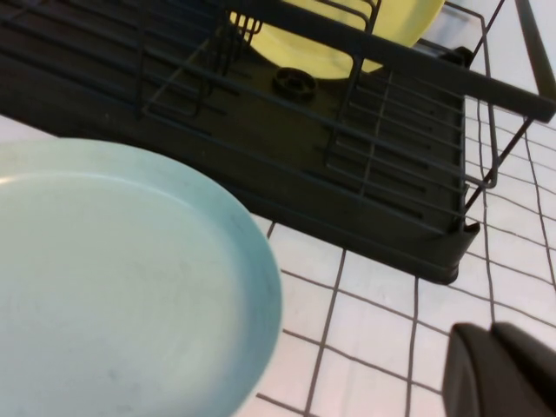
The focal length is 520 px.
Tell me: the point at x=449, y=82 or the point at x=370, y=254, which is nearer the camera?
point at x=449, y=82

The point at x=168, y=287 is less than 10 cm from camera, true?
No

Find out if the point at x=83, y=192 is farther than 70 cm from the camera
No

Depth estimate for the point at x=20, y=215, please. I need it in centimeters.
27.0

